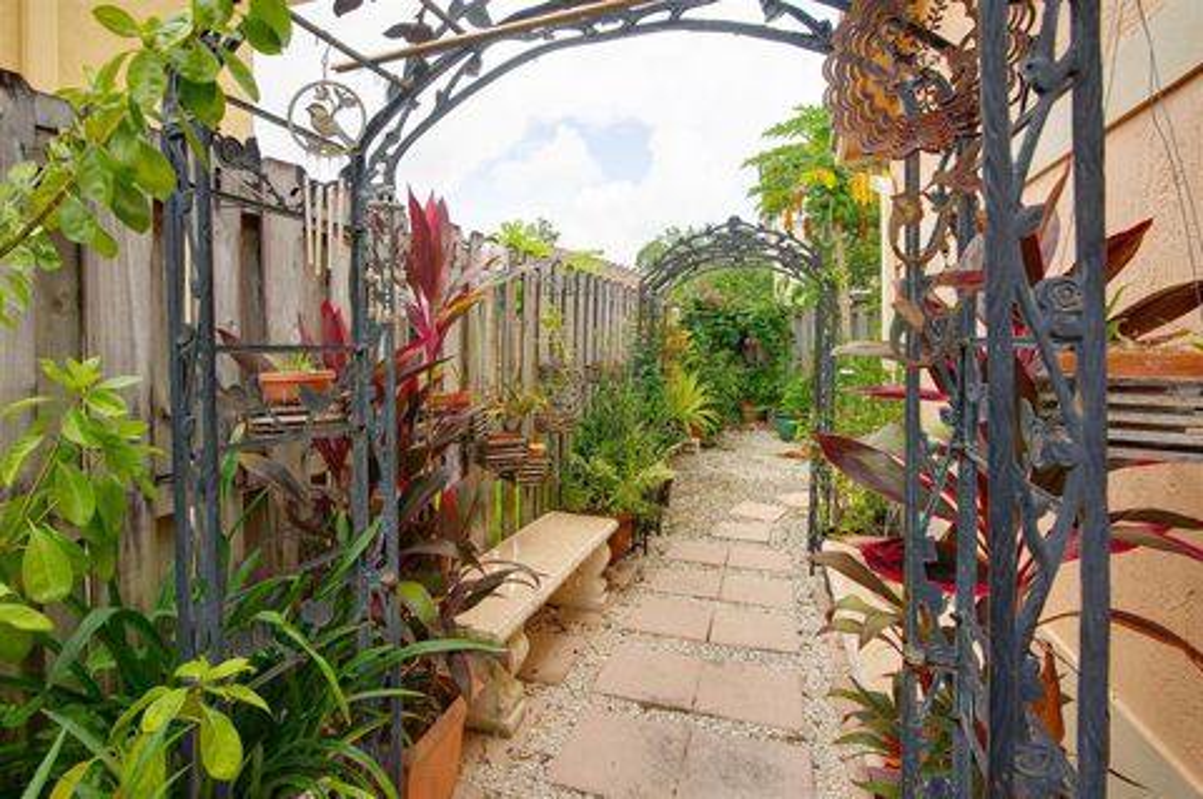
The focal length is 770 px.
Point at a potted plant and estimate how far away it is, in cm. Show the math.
Location: (615, 462)
Edges: (612, 559), (620, 384)
Size in pixels = √((620 − 612)² + (559 − 384)²) = 175 px
True size ≈ 83.2 cm
Distance = focal length × true size ÷ size in pixels = 770 × 83.2 ÷ 175 = 366.1 cm
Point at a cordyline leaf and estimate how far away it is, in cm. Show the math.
Location: (875, 469)
Edges: (815, 434), (956, 517)
Size in pixels = √((956 − 815)² + (517 − 434)²) = 164 px
True size ≈ 33.0 cm
Distance = focal length × true size ÷ size in pixels = 770 × 33.0 ÷ 164 = 154.9 cm
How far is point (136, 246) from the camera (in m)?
1.546
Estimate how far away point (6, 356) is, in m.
1.380
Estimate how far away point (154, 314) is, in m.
1.584
